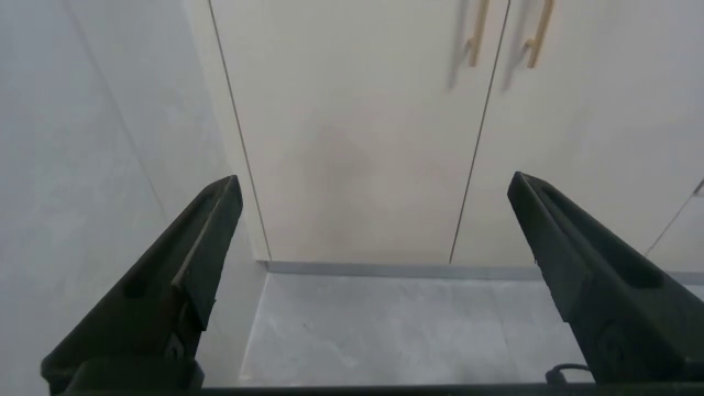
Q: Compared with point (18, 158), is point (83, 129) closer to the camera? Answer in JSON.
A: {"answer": false}
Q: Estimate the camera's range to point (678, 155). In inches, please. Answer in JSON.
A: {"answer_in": 23.3}
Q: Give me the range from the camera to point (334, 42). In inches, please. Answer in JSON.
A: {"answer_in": 19.4}
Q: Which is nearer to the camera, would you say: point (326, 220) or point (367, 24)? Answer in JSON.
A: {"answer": "point (367, 24)"}
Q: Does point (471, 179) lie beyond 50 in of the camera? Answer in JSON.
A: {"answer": false}
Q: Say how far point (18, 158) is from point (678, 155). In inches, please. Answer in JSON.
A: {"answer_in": 33.6}
